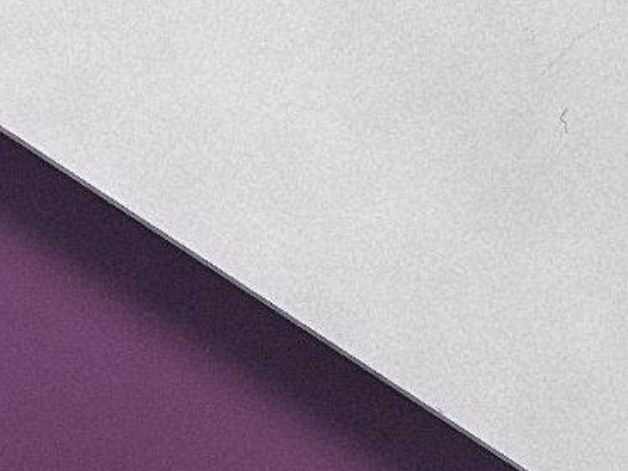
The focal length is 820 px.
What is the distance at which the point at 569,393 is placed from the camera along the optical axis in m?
0.127

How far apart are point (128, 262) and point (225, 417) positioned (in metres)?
0.033

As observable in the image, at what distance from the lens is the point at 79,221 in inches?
5.46

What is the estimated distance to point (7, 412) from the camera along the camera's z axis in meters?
0.140

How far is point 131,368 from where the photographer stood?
0.141 metres

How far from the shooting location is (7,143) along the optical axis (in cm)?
13.6

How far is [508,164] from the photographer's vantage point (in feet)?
0.405

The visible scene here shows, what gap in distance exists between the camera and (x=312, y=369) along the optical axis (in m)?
0.144

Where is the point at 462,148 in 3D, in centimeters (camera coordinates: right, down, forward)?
(2.1, -1.2, 12.3)

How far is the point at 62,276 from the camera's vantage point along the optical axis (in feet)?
0.456

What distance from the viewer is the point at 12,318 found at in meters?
0.139

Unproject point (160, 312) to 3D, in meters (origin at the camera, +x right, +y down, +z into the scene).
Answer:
(-0.027, 0.013, 0.141)

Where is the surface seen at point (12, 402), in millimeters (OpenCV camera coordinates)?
(-54, 30, 140)
